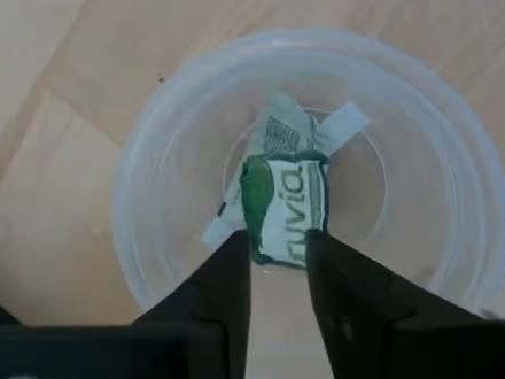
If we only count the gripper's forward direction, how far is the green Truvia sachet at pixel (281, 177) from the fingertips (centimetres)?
That'd be 1.4 centimetres.
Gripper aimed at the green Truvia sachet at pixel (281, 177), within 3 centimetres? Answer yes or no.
Yes
